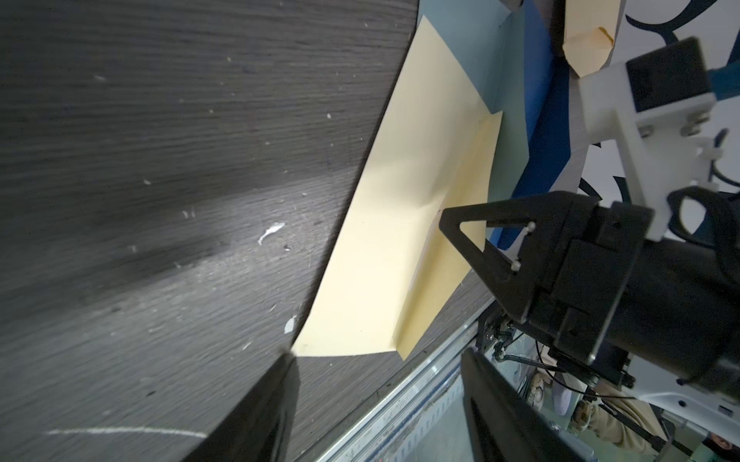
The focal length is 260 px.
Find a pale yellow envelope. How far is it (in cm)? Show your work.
Position in the image: (397, 270)
Endpoints: (363, 353), (469, 80)
Span in pixels = √((469 - 363)² + (353 - 80)²) = 293 px
True span ≈ 21.7 cm
Depth = focal length × true span / span in pixels = 260 × 21.7 / 293 = 19.3 cm
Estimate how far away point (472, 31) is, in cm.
18.6
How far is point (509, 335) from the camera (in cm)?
41.4
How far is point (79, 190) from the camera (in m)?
0.086
